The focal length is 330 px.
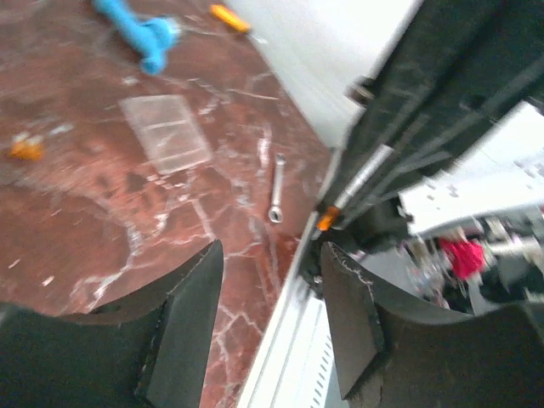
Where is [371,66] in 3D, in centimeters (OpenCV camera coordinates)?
(18.6, -26.3, 62.9)

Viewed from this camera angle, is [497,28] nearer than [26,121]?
Yes

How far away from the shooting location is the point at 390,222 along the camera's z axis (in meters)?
0.45

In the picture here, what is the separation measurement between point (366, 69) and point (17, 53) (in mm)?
545

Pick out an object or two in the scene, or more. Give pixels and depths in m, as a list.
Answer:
- loose orange fuse (24, 149): 0.261 m

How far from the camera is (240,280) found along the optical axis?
0.39 metres

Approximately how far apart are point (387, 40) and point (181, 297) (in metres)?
0.64

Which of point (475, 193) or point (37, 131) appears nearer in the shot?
point (37, 131)

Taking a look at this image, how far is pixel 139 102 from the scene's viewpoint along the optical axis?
1.132 ft

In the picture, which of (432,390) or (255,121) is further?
(255,121)

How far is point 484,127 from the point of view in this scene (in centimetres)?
16.4

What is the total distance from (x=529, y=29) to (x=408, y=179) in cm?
8.0

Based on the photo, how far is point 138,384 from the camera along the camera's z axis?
65 mm

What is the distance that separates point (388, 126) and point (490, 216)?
1.212ft

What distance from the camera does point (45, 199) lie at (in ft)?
0.86

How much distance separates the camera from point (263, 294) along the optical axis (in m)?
0.41

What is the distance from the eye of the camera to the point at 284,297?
1.431 ft

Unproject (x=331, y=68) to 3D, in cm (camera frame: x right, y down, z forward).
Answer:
(11.5, -26.7, 64.8)
